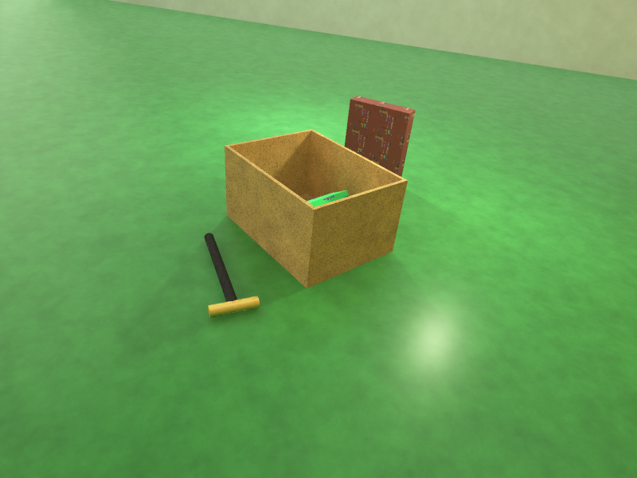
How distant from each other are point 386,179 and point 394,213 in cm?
9.1

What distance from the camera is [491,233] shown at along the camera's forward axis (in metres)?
1.37

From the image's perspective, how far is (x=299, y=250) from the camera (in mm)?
1056

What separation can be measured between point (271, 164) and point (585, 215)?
1087 millimetres

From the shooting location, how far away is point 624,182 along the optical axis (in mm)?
1803

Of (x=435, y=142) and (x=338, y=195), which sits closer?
(x=338, y=195)

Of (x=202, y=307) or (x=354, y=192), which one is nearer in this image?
(x=202, y=307)

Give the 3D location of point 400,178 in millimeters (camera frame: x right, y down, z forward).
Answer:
(210, -155, 1134)

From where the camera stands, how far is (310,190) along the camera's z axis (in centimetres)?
146.1

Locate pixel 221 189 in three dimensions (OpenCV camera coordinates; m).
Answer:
(-0.318, -0.164, 1.467)

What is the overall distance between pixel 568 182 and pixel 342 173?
3.352 feet

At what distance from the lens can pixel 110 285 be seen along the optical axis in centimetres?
103.0

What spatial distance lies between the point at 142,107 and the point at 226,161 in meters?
1.08

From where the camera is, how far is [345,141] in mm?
1573

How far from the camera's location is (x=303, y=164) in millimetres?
1415

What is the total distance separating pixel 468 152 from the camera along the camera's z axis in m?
1.94

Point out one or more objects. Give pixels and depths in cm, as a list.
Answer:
- box [379, 131]: 149.3 cm
- hammer [226, 286]: 102.4 cm
